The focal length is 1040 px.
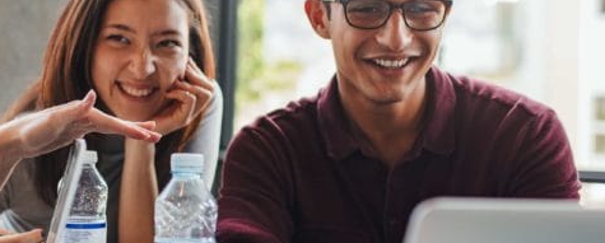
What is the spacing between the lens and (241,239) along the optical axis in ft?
5.62

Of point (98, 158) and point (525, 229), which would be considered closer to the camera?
point (525, 229)

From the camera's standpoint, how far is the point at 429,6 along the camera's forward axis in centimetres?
185

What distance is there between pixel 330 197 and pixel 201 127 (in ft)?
2.08

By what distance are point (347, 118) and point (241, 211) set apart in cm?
30

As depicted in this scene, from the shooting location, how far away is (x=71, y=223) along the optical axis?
5.10 ft

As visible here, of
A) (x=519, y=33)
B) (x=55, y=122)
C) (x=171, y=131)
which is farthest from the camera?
(x=519, y=33)

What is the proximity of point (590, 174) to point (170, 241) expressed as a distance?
1.67 metres

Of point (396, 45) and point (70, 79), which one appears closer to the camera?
point (396, 45)

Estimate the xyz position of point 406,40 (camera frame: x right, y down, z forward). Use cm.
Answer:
(18, -14, 185)

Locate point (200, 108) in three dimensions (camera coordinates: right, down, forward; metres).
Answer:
(-0.23, -0.03, 2.30)

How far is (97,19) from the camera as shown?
233 centimetres

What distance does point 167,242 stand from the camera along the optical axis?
1.40m

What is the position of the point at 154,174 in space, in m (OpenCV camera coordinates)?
(-0.34, 0.12, 2.38)

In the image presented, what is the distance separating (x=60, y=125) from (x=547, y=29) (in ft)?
48.7

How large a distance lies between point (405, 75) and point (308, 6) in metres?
0.24

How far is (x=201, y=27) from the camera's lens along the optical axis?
2429mm

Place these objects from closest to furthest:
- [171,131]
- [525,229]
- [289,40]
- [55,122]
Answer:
1. [525,229]
2. [55,122]
3. [171,131]
4. [289,40]

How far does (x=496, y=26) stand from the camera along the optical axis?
15.8m

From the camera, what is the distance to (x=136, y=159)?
2347 mm

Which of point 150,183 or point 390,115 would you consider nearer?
point 390,115

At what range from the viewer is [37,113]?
5.25 ft

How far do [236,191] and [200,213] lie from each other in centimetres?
8
